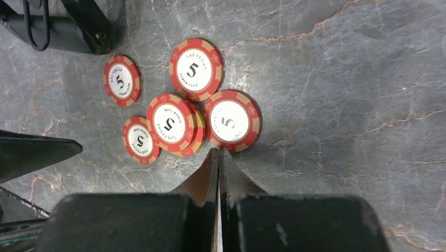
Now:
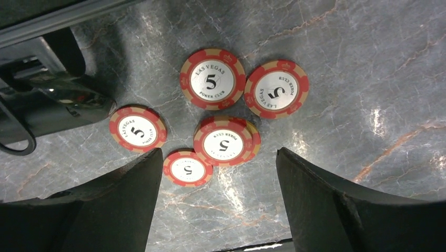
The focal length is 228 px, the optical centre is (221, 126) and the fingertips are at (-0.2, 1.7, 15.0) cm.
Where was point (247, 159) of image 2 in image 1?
[184, 153]
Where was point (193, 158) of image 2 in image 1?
[147, 131]
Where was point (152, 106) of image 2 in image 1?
[139, 65]
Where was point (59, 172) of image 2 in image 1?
[61, 92]
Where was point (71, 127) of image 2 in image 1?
[80, 52]
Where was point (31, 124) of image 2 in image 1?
[57, 31]
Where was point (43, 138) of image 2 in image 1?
[65, 57]
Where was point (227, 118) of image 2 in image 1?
[182, 98]
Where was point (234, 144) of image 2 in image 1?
[177, 127]
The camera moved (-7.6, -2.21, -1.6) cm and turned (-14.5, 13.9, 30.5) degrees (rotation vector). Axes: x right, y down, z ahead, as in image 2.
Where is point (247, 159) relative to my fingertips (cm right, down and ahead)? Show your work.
In image 1: (184, 153)
Lens distortion: small
With the camera's turn undone = (184, 153) rotated by (14.5, -13.9, -30.5) degrees = (132, 128)
Shift in x = 132 - 247 = -115 px
Pixels from centre = 132 - 221 = -89 px
Depth = (focal length × move right - pixels from centre × move ahead) / shift = (228 × (-7.6) - (-89) × (-1.6)) / (-115) = (-1732.8 - 142.4) / (-115) = -1875.2 / (-115) = 16.3 cm
Right of the camera = (x - centre x) × depth / focal length = (247 - 221) × 16.3 / 228 = 1.9 cm
Down from the camera = (y - centre y) × depth / focal length = (159 - 126) × 16.3 / 228 = 2.4 cm
From the fingertips = (right, down, depth) - fingertips = (1.9, 2.4, 16.3) - (-0.2, 1.7, 15.0) = (2.1, 0.7, 1.3) cm
Is that point where the fingertips would close? maybe
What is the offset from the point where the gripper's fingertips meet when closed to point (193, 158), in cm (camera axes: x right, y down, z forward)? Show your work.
In image 1: (147, 131)
Lens distortion: small
With the camera's turn undone = (147, 131) rotated by (14.5, -13.9, -30.5) degrees = (80, 130)
Shift in x = 80 - 193 = -113 px
Pixels from centre = 80 - 221 = -141 px
Depth = (focal length × move right - pixels from centre × move ahead) / shift = (228 × (-7.6) - (-141) × (-1.6)) / (-113) = (-1732.8 - 225.6) / (-113) = -1958.4 / (-113) = 17.3 cm
Right of the camera = (x - centre x) × depth / focal length = (193 - 221) × 17.3 / 228 = -2.1 cm
Down from the camera = (y - centre y) × depth / focal length = (158 - 126) × 17.3 / 228 = 2.4 cm
From the fingertips = (right, down, depth) - fingertips = (-2.1, 2.4, 17.3) - (-0.2, 1.7, 15.0) = (-1.9, 0.7, 2.3) cm
Is that point where the fingertips would close? no
